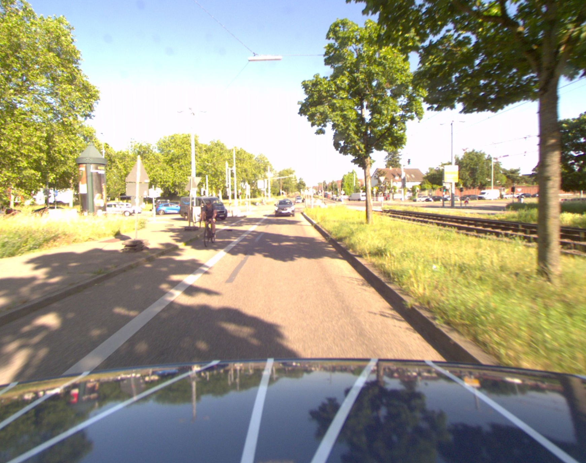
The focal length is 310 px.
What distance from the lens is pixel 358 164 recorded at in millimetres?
14523

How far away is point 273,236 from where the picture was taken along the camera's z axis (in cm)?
1377

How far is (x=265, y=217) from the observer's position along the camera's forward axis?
1110 inches

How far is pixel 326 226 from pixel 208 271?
845 cm

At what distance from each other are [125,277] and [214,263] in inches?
88.0

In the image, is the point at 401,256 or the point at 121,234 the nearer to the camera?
the point at 401,256

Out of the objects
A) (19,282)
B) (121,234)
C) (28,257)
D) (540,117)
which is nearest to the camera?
(540,117)

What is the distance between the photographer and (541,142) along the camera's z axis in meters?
4.52

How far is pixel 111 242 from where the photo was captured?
11559mm

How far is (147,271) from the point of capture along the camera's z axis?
7.65 meters

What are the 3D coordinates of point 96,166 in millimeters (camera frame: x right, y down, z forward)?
(-11828, -3883, 17302)

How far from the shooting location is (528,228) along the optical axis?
1552 cm

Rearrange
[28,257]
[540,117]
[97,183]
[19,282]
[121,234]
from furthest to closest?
[97,183] → [121,234] → [28,257] → [19,282] → [540,117]

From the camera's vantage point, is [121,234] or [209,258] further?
[121,234]

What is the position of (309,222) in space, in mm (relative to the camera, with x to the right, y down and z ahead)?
(1024, -687, 21469)

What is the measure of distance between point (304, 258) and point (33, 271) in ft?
22.0

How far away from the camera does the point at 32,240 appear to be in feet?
28.5

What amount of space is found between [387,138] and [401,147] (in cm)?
167

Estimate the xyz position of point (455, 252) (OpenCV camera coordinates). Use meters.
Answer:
(4.12, 0.49, 8.30)

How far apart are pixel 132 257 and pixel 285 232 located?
323 inches

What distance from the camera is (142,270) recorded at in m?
7.92

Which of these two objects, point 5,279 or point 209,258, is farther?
point 209,258

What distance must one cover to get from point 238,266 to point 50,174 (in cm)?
2381
